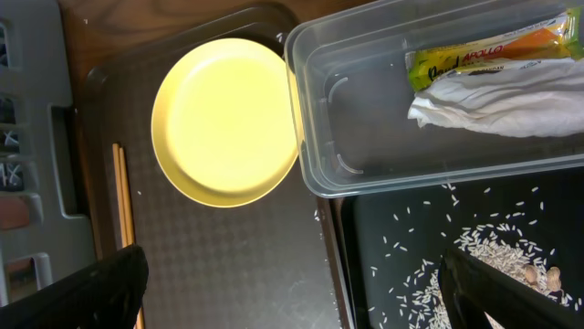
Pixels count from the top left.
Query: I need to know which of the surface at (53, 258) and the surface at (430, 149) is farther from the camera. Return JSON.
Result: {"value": "surface at (53, 258)"}
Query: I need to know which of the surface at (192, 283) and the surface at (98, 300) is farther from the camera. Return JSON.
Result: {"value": "surface at (192, 283)"}
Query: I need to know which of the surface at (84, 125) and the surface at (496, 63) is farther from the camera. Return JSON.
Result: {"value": "surface at (84, 125)"}
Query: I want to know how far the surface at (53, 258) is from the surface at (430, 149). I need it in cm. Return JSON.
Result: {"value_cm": 43.9}
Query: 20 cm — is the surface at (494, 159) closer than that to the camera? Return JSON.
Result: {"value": false}
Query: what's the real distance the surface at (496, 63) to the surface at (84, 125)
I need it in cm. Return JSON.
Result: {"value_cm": 48.5}
